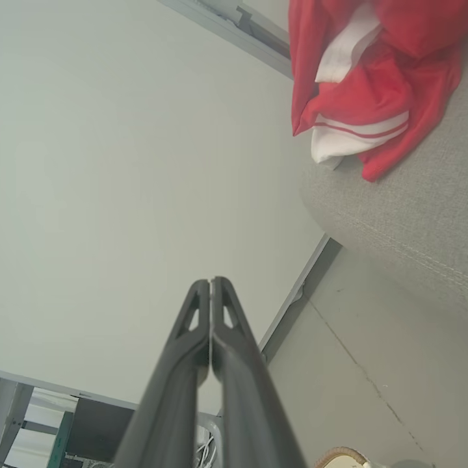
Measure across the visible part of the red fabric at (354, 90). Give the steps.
True span ≈ 13.1 cm
Endpoints: (293, 90), (453, 90)
Span in the image = 453 - 293 = 160 px
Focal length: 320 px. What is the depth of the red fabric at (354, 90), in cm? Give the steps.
Depth = focal length × true span / span in the image = 320 × 13.1 / 160 = 26.2 cm
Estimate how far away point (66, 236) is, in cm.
76.3
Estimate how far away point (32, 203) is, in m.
0.725
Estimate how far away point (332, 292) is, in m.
0.878
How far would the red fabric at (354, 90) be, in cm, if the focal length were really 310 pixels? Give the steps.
Depth = focal length × true span / span in the image = 310 × 13.1 / 160 = 25.4 cm
